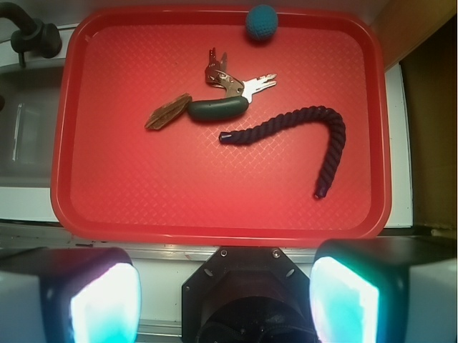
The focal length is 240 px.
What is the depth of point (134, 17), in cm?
30.3
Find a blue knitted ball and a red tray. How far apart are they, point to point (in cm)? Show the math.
Blue knitted ball: pixel (262, 23), depth ≈ 28.3 cm
Red tray: pixel (215, 214), depth ≈ 28.9 cm
Offset in the image plane ≈ 24.3 cm
Depth offset = 28.9 − 28.3 = 0.6 cm
Distance = √(offset in the image plane² + depth offset²) = √(24.3² + 0.6²) = 24.3 cm
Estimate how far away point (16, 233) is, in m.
0.31
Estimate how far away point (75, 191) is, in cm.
29.4
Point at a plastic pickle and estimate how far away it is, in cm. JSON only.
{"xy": [218, 110], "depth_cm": 28.2}
